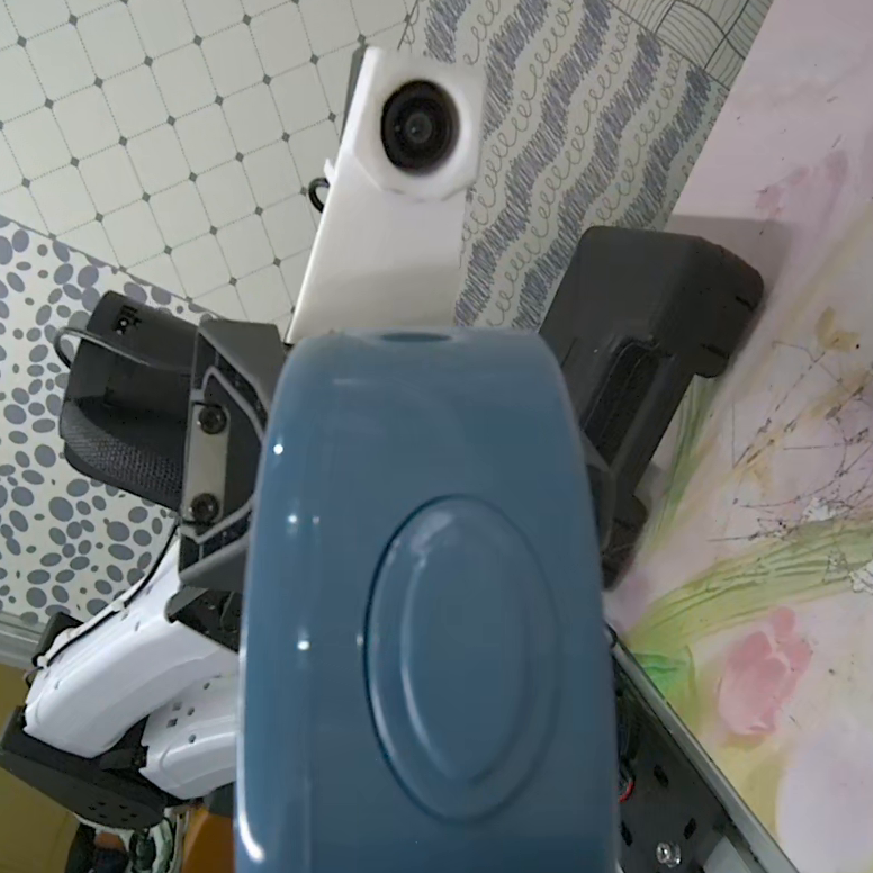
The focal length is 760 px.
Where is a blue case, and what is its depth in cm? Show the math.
Location: (424, 809)
Edge pixels: (242, 751), (613, 751)
Span in pixels = 613 - 242 = 371 px
Real span ≈ 3.7 cm
Distance = focal length × real span / span in pixels = 760 × 3.7 / 371 = 7.6 cm
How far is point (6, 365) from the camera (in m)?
0.625
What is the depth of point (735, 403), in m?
0.487
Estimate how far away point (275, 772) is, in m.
0.074
